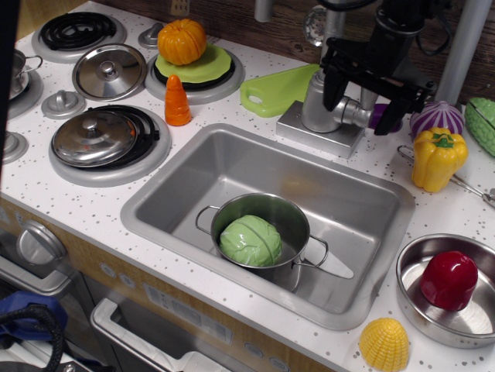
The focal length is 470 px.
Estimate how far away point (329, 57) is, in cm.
43.4
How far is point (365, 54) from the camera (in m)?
0.401
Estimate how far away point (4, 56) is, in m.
0.136
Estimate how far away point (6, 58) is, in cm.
13.7
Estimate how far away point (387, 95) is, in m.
0.424
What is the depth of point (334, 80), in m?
0.433
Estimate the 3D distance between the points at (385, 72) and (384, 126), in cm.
5.7
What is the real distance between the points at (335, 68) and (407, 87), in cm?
6.5
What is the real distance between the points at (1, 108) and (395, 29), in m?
0.307
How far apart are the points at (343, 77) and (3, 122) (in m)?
0.336
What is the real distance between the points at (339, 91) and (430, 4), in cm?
12.9
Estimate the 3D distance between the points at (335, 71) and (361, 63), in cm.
2.6
